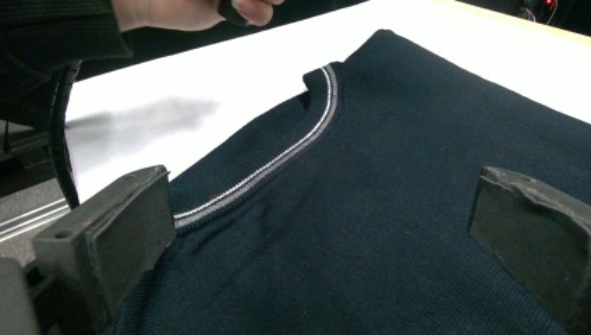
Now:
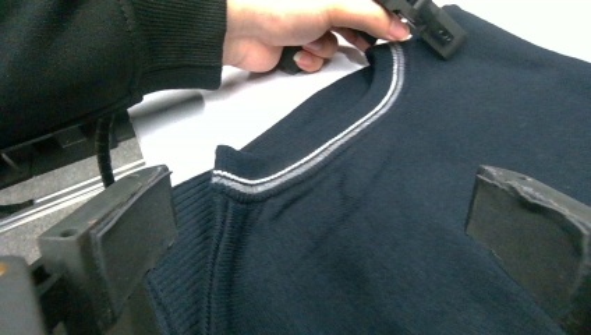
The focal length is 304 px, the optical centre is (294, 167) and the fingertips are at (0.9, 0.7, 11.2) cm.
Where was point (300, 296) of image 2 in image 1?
[209, 333]
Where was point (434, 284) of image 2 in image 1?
[339, 313]
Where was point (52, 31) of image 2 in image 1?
out of view
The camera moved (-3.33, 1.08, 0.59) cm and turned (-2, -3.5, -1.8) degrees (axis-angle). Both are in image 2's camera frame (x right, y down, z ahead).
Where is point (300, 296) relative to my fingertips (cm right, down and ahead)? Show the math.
In image 1: (209, 333)
Lens distortion: small
Corrected for the turn = (209, 333) rotated by (2, 3.5, 1.8) degrees = (225, 315)
Disparity in x = 225 - 300 = -75 px
Pixels from centre = 225 - 294 = -69 px
Depth = (focal length · move right - pixels from centre · move ahead) / disparity = (304 · (-3.33) - (-69) · 0.59) / (-75) = (-1012.32 - (-40.71)) / (-75) = -971.61 / (-75) = 13.0 cm
Right of the camera = (x - centre x) · depth / focal length = (300 - 294) · 13.0 / 304 = 0.3 cm
Down from the camera = (y - centre y) · depth / focal length = (296 - 167) · 13.0 / 304 = 5.5 cm
From the fingertips = (right, down, depth) - fingertips = (0.3, 5.5, 13.0) - (0.9, 0.7, 11.2) = (-0.6, 4.8, 1.8) cm
Between the fingers? no
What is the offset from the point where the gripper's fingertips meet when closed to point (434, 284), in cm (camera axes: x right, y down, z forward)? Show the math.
In image 1: (339, 313)
Lens distortion: small
Corrected for the turn = (339, 313) rotated by (2, 3.5, 1.8) degrees = (353, 303)
Disparity in x = 353 - 434 = -81 px
Pixels from centre = 353 - 294 = 59 px
Depth = (focal length · move right - pixels from centre · move ahead) / disparity = (304 · (-3.33) - 59 · 0.59) / (-81) = (-1012.32 - 34.81) / (-81) = -1047.13 / (-81) = 12.9 cm
Right of the camera = (x - centre x) · depth / focal length = (434 - 294) · 12.9 / 304 = 5.9 cm
Down from the camera = (y - centre y) · depth / focal length = (284 - 167) · 12.9 / 304 = 5.0 cm
From the fingertips = (right, down, depth) - fingertips = (5.9, 5.0, 12.9) - (0.9, 0.7, 11.2) = (5.0, 4.3, 1.7) cm
Between the fingers? no
